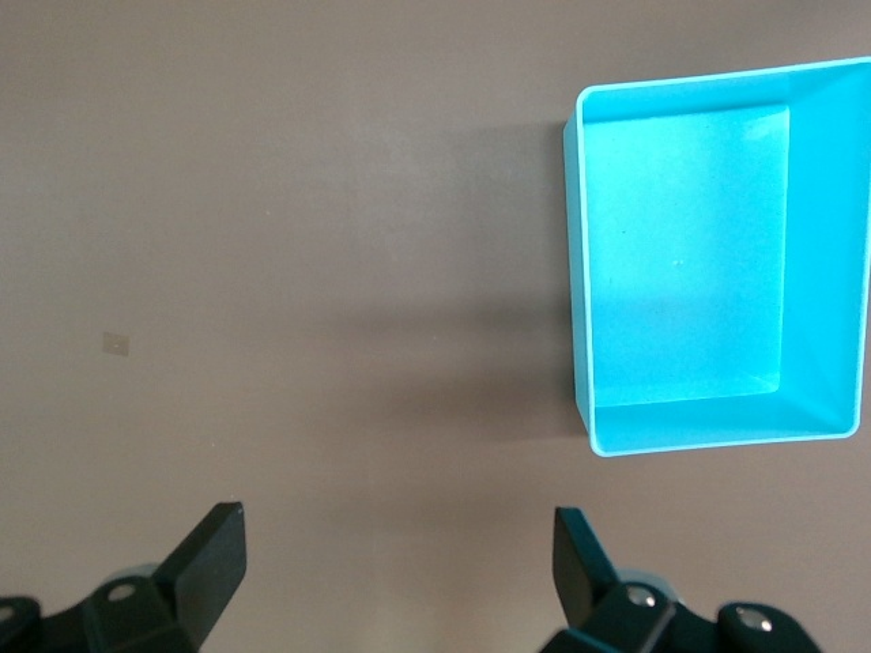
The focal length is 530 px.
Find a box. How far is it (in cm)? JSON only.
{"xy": [584, 272], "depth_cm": 45.6}
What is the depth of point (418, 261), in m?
0.55
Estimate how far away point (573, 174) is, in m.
0.48
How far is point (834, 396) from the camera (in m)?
0.49
